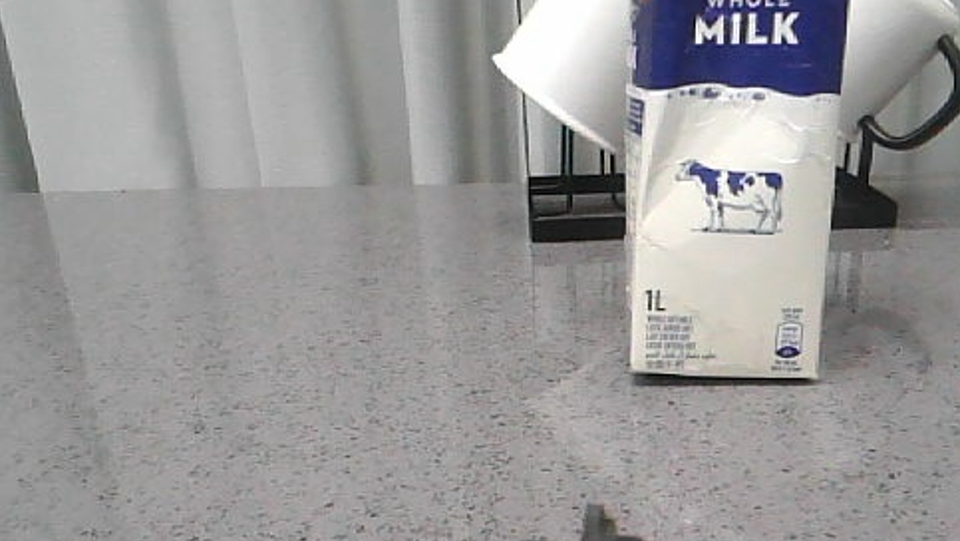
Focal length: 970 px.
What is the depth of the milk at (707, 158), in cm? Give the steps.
Physical size ≈ 7.4 cm
Edge pixels: (627, 154), (833, 165)
Size in pixels = √((833 − 627)² + (165 − 154)²) = 206 px
Distance from the camera = focal length × physical size / size in pixels = 970 × 7.4 / 206 = 34.8 cm
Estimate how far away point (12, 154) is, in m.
0.776
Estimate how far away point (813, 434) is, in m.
0.343
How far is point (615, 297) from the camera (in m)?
0.493
